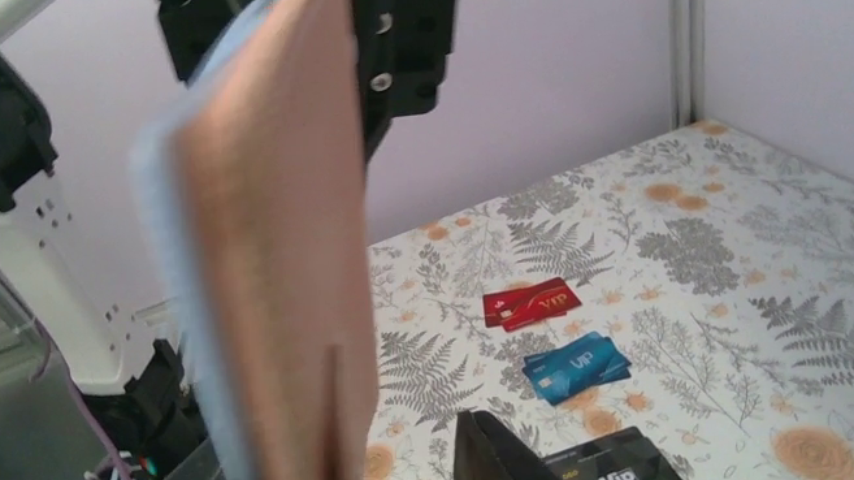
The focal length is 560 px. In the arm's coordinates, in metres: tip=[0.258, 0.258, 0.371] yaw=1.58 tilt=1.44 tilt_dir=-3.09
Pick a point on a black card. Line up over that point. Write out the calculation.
Black card: pixel (616, 471)
Going straight down, the gripper lands: below the picture
Offset right in the picture ≈ 0.096 m
Offset up in the picture ≈ 0.210 m
Picture right, in the arm's axes = (cos(yaw), sin(yaw)) = (cos(1.58), sin(1.58)) = (-0.009, 1.000)
Picture up, in the arm's axes = (-sin(yaw), cos(yaw)) = (-1.000, -0.009)
Move = offset right · picture right + offset up · picture up = 0.096 · (-0.009, 1.000) + 0.210 · (-1.000, -0.009) = (-0.211, 0.094) m
Target = tip + move = (0.258, 0.258) + (-0.211, 0.094) = (0.047, 0.352) m
Length of the move = √((-0.211)² + 0.094²) = 0.231 m
Lined up before the move (within 0.02 m)? 0.231 ≥ 0.02, so no
